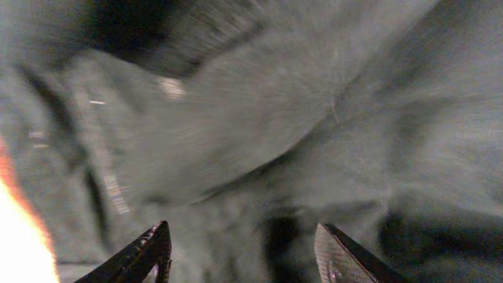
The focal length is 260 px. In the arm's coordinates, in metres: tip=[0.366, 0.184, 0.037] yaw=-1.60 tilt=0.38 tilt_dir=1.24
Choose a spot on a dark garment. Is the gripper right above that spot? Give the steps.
Dark garment: pixel (324, 120)
Spot straight below the gripper: (281, 179)
Gap right in the image ≈ 0.019 m
Gap up in the image ≈ 0.034 m
Image right, in the arm's axes = (cos(yaw), sin(yaw)) = (cos(-1.60), sin(-1.60)) = (-0.029, -1.000)
Image up, in the arm's axes = (-sin(yaw), cos(yaw)) = (1.000, -0.029)
Move = gap right × image right + gap up × image up = 0.019 × (-0.029, -1.000) + 0.034 × (1.000, -0.029) = (0.033, -0.020) m
Goal = tip + move = (0.366, 0.184) + (0.033, -0.020) = (0.399, 0.164) m
Distance to move = √(0.033² + (-0.020)²) = 0.039 m
Lined up (within 0.02 m)? 0.039 ≥ 0.02, so no
